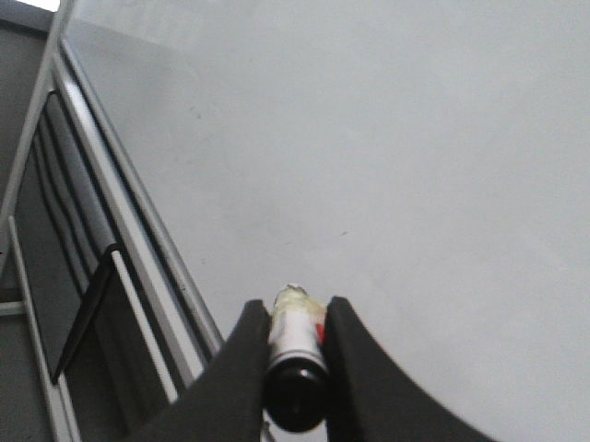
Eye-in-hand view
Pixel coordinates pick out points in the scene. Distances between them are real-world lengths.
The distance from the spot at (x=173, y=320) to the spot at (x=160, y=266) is 6.9 cm.
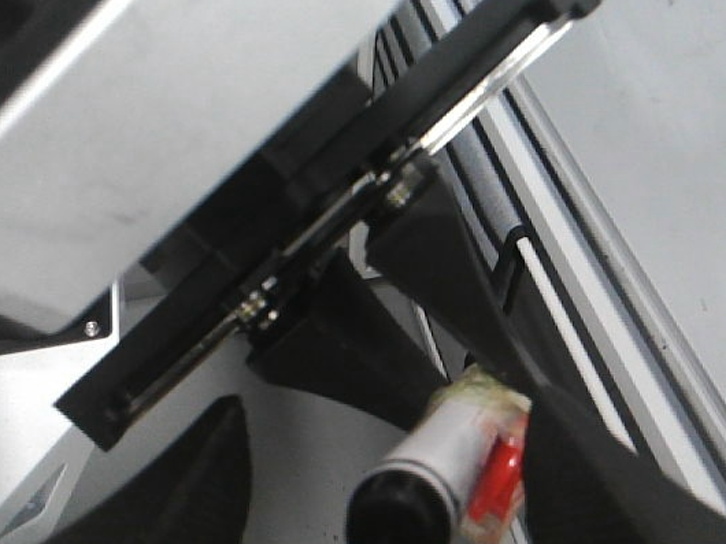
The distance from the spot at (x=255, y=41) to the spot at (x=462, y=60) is 8.3 cm.
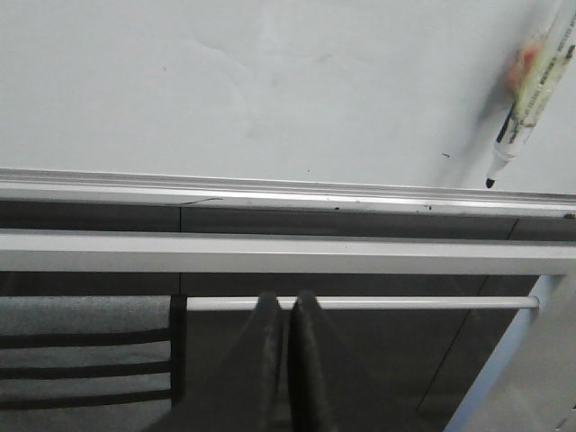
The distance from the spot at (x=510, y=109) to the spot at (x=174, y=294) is 24.9 cm.
